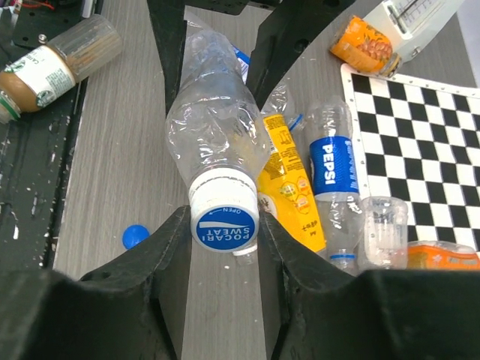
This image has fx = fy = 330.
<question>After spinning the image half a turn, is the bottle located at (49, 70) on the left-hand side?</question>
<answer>no</answer>
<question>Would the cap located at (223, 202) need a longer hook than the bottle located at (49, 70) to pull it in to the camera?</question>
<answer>no</answer>
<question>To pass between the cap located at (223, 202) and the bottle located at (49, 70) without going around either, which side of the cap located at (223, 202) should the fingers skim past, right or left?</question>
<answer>left</answer>
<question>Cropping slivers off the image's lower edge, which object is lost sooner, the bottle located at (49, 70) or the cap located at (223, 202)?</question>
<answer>the cap</answer>
